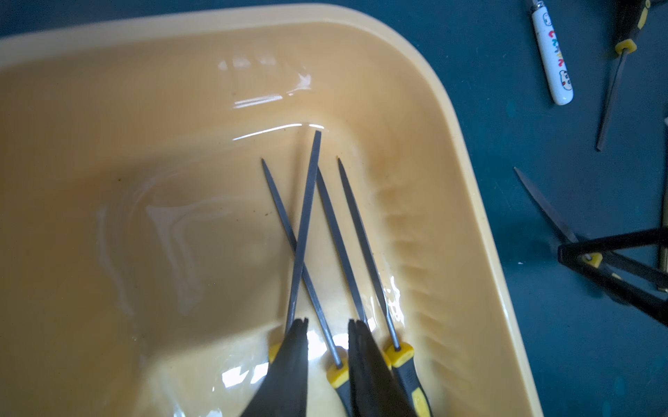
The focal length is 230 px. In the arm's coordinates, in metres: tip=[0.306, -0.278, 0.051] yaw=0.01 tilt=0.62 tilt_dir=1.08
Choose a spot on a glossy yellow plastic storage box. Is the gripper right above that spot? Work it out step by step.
Glossy yellow plastic storage box: pixel (147, 110)
Going straight down, the gripper lands at: (309, 304)
Gap right in the image ≈ -0.072 m
Gap up in the image ≈ 0.086 m
Image right, in the arm's axes = (cos(yaw), sin(yaw)) = (cos(0.01), sin(0.01)) = (1.000, 0.010)
Image up, in the arm's axes = (-sin(yaw), cos(yaw)) = (-0.010, 1.000)
Move = gap right * image right + gap up * image up = -0.072 * (1.000, 0.010) + 0.086 * (-0.010, 1.000) = (-0.073, 0.085) m
Goal = tip + move = (0.306, -0.278) + (-0.073, 0.085) = (0.233, -0.193) m
Distance to move = sqrt((-0.073)^2 + 0.085^2) = 0.112 m
Lined up (within 0.02 m)? 0.112 >= 0.02, so no
